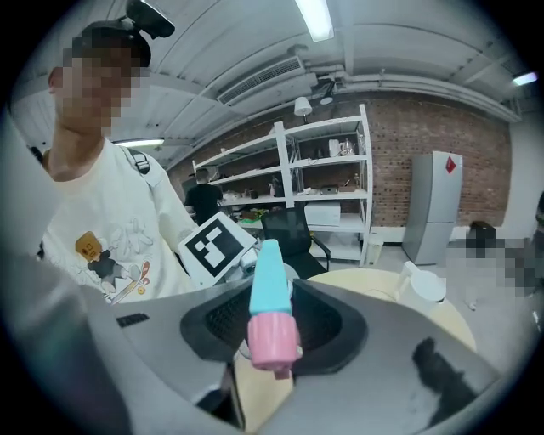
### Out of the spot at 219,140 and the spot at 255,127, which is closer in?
The spot at 255,127

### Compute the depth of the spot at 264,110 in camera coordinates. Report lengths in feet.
6.2 ft

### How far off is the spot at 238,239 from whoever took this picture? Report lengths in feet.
0.6 ft

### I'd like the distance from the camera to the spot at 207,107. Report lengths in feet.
5.9 ft

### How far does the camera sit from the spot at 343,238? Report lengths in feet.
7.0 ft

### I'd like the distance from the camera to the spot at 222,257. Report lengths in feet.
0.5 ft

